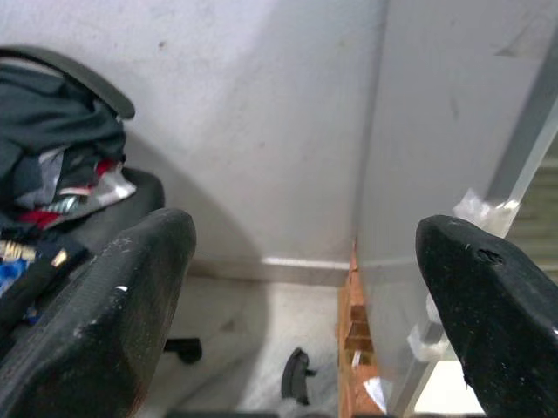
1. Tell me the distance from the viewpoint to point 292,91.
roughly 69.3 cm
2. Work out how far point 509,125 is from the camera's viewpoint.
roughly 23.6 cm
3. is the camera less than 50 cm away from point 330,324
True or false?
false
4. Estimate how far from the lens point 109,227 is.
roughly 56.9 cm
